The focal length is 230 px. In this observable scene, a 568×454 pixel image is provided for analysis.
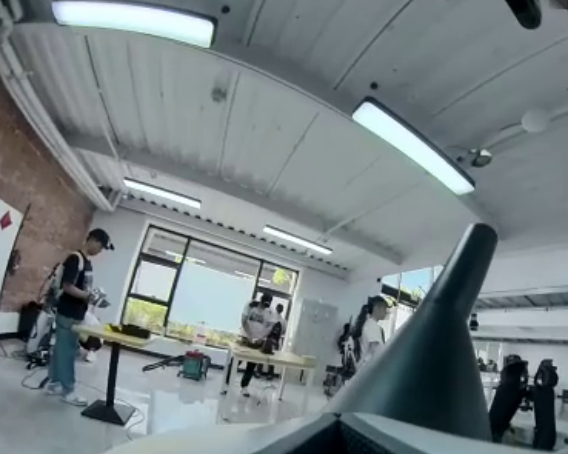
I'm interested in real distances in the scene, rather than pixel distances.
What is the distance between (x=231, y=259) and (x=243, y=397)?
2.541m

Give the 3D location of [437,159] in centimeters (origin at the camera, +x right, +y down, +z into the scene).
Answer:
(100.4, -51.4, 139.7)

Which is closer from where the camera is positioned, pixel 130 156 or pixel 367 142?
pixel 367 142

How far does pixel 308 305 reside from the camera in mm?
4206

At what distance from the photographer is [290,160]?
8.075 ft

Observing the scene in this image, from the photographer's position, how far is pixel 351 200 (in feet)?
9.006

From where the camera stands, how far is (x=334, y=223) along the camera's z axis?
330.0 cm

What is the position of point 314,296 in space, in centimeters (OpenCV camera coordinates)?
(58.6, 134.4, 437.1)

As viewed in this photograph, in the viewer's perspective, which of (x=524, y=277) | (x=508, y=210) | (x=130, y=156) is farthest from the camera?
(x=524, y=277)

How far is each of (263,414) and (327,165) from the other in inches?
109.62

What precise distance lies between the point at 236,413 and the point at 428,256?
10.930 feet

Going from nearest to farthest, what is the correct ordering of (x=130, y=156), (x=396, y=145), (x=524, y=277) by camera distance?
(x=396, y=145), (x=130, y=156), (x=524, y=277)

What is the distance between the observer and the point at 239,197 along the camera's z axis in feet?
10.059

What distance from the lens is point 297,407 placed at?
2.439 meters

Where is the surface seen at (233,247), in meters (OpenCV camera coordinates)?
(-0.970, 0.361, 4.484)

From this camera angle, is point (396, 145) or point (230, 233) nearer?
point (396, 145)

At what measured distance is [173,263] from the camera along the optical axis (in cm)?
413.8

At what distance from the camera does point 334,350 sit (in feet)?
13.273

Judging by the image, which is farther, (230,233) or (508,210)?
(230,233)

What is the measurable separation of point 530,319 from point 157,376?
7.661m

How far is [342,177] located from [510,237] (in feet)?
6.911

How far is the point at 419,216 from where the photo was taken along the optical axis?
8.333ft

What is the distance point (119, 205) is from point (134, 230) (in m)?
0.568
